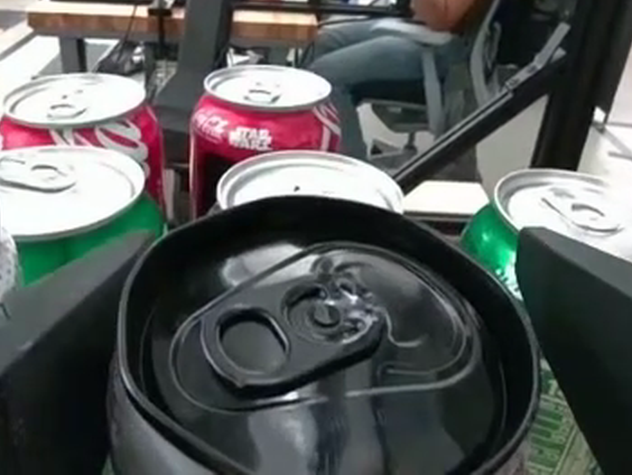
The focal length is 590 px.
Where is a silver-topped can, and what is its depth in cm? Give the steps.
Pixel: (295, 170)
Edges: (221, 178), (394, 182)
Size in the image = sqrt((394 - 221)^2 + (182 - 178)^2) = 173 px
True size: about 5.3 cm
Distance from the camera = focal length * true size / size in the image = 590 * 5.3 / 173 = 18.1 cm
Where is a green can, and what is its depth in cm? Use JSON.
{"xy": [74, 201], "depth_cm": 15.6}
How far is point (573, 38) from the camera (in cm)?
52.2
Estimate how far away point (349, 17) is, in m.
1.903
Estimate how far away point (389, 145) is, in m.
2.115
